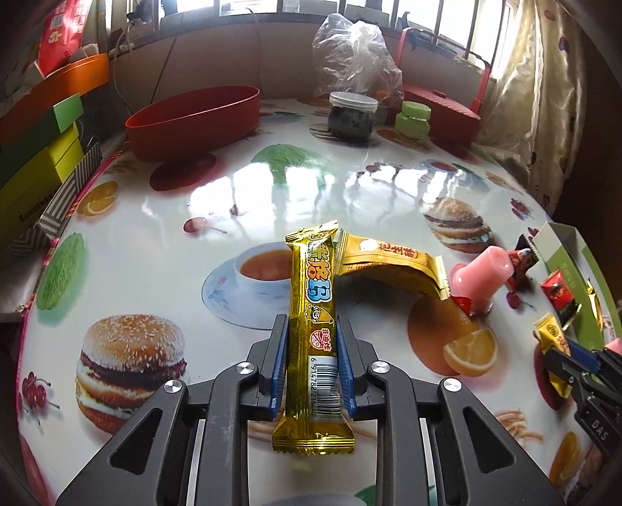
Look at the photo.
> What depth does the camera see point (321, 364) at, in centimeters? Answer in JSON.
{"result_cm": 9.5}
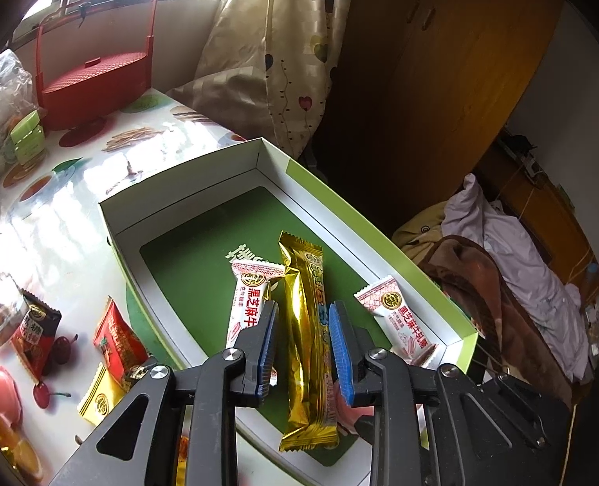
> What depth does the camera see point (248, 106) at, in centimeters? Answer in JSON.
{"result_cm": 49.2}
